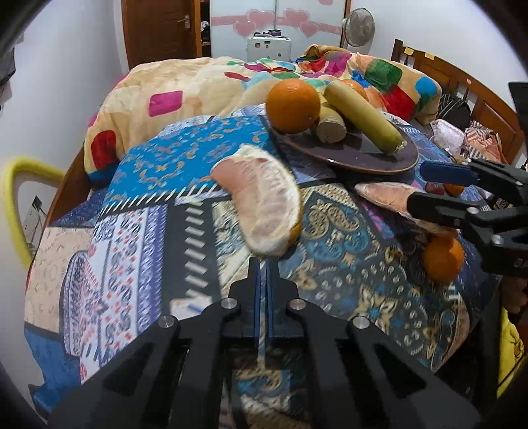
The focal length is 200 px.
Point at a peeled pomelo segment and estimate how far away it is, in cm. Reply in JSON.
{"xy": [263, 189], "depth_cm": 14.8}
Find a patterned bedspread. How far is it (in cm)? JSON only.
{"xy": [127, 259], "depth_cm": 12.3}
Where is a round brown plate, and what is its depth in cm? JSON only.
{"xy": [356, 152], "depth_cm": 20.6}
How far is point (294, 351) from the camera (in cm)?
9.0
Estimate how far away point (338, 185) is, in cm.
17.6
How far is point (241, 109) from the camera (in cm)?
39.3
